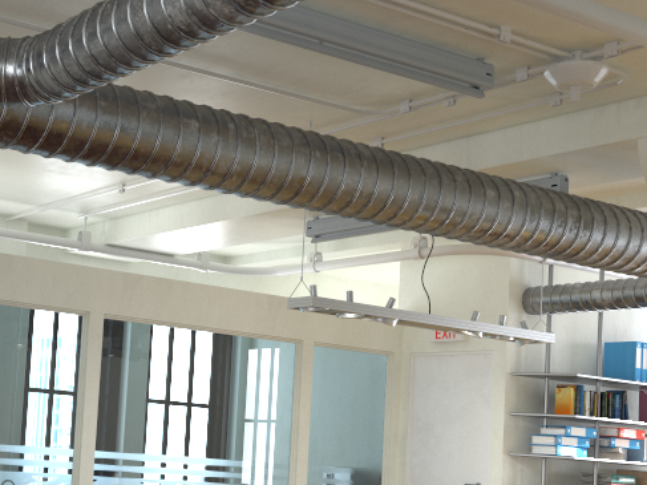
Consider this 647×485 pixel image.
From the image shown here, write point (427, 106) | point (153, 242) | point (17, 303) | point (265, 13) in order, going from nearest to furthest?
point (265, 13)
point (427, 106)
point (17, 303)
point (153, 242)

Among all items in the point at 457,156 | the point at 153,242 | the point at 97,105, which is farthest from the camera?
the point at 153,242

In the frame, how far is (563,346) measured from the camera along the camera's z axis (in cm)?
1475

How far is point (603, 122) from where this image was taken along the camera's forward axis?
31.7ft

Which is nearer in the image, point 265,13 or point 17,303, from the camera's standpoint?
point 265,13

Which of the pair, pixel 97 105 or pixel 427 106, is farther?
pixel 427 106

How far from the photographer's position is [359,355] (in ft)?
48.6

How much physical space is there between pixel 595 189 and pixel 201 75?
497cm

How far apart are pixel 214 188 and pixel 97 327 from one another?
5.05 m

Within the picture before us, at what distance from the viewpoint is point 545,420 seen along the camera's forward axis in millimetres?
14080

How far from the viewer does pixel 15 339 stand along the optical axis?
11614 millimetres

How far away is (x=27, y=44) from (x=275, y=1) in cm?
173

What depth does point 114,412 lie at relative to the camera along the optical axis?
12.3m

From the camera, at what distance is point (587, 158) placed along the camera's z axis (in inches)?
396

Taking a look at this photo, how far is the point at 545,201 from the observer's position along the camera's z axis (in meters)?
9.42

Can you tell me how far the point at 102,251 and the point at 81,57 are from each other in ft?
30.4

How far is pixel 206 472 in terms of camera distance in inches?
515

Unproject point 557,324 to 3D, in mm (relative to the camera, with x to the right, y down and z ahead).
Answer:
(2603, 977, 14700)

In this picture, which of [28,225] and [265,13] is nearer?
[265,13]

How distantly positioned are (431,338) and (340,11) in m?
7.61

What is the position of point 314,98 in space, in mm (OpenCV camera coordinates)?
(-91, -1095, 9428)

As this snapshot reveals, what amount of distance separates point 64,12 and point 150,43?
9.02 feet

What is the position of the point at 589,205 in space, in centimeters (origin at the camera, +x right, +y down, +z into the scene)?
(194, -26, 980)
